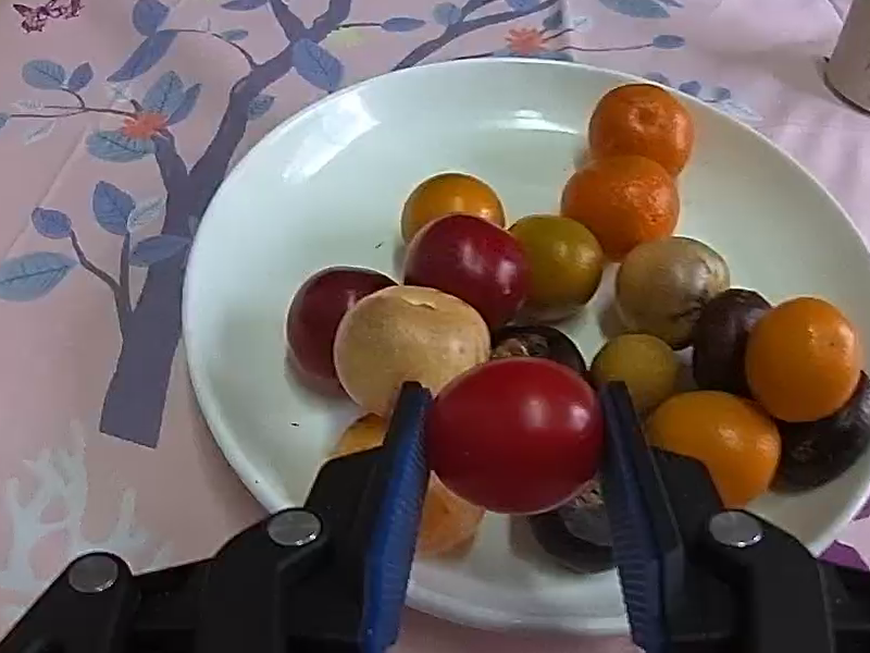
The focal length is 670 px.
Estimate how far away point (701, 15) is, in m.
0.452
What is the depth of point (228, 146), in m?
0.298
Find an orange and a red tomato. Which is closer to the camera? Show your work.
Orange: at (802, 354), depth ≈ 17.0 cm
Red tomato: at (511, 432), depth ≈ 10.7 cm
Depths: 10.7 < 17.0
Closer to the camera: red tomato
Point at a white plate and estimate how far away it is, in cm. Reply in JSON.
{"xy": [318, 192], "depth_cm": 26.1}
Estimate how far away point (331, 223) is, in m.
0.258
